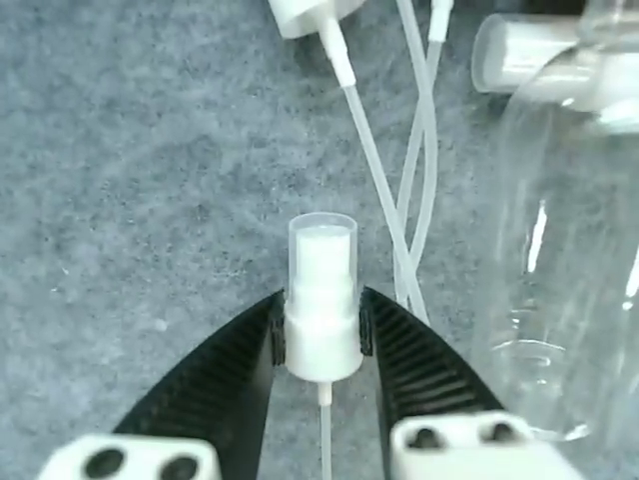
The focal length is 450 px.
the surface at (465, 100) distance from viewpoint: 12.4 centimeters
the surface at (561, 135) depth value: 12.6 centimeters
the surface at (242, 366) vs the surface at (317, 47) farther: the surface at (317, 47)
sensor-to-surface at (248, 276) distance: 14.2 centimeters
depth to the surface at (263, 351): 10.8 centimeters
